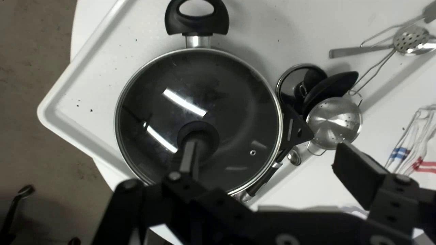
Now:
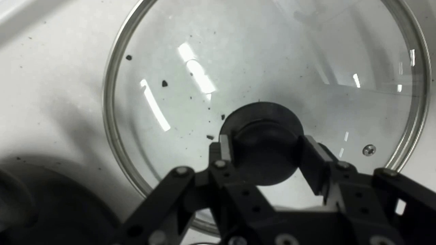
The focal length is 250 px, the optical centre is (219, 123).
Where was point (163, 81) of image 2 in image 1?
out of view
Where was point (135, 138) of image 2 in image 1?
[240, 10]
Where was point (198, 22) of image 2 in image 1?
out of view
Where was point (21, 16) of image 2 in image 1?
out of view
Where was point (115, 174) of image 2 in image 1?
[233, 42]
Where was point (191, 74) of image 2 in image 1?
out of view
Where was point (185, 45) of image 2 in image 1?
out of view
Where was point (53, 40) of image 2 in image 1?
out of view
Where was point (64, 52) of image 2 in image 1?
out of view
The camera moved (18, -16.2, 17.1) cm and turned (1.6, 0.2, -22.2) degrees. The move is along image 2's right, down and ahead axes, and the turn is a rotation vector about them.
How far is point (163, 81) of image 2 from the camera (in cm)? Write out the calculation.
Same point in image 1: out of view, so can't triangulate
Depth ≈ 22.2 cm
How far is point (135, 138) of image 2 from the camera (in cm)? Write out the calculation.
Same point in image 1: (240, 10)
Lens distortion: small
With the camera's turn undone = (240, 10) rotated by (-1.6, -0.2, 22.2) degrees = (278, 34)
Shift in x = 278 − 135 = 143 px
Pixels from centre = 278 − 219 = 59 px
Depth = (focal length × move right − pixels from centre × move ahead) / shift = (250 × 18 − 59 × 17.1) / 143 = (4500 − 1008.9) / 143 = 3491.1 / 143 = 24.4 cm
